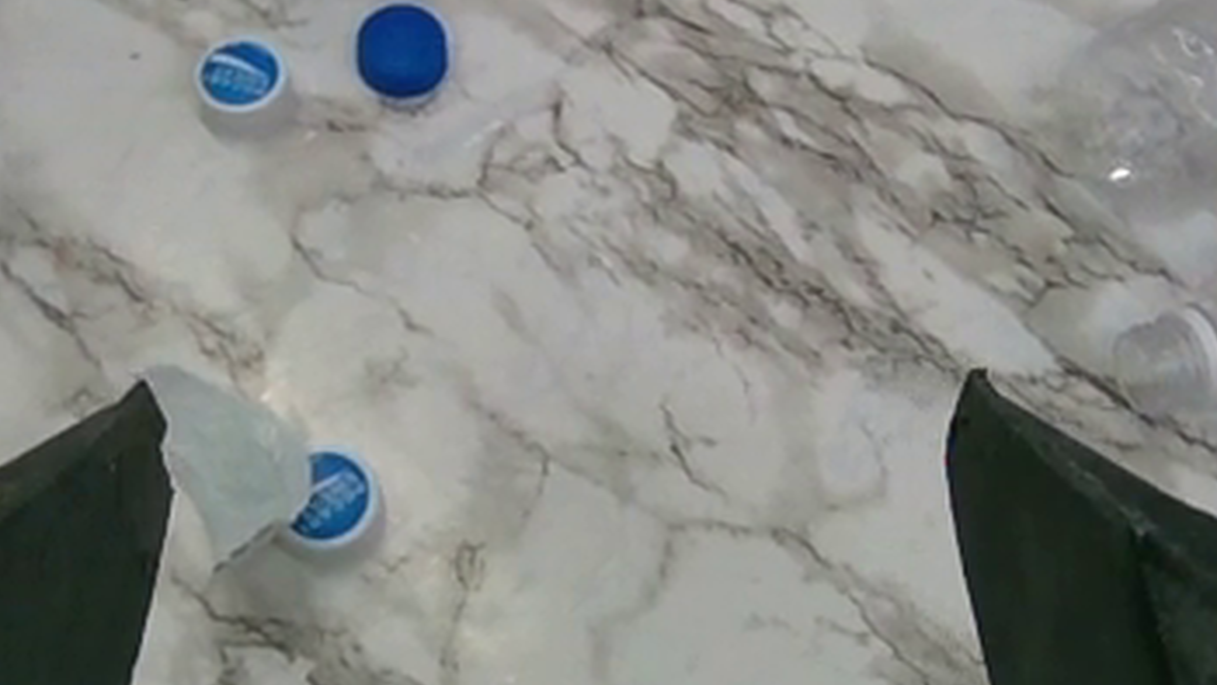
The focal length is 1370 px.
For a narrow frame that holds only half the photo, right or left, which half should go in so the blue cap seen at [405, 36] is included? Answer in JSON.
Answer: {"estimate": "left"}
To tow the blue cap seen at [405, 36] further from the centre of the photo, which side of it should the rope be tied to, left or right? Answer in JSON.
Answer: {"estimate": "left"}
